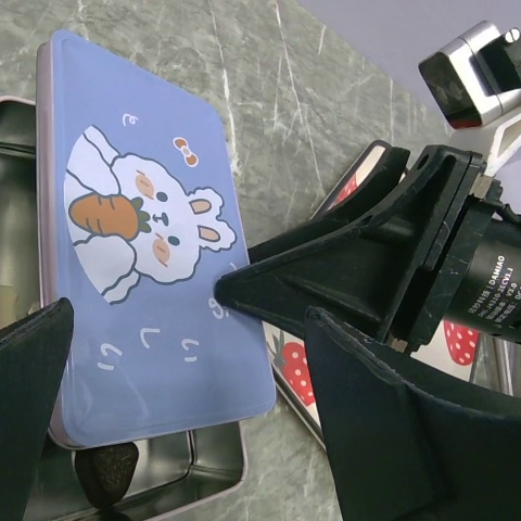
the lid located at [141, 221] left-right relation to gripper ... left
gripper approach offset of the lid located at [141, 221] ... 6.2 centimeters
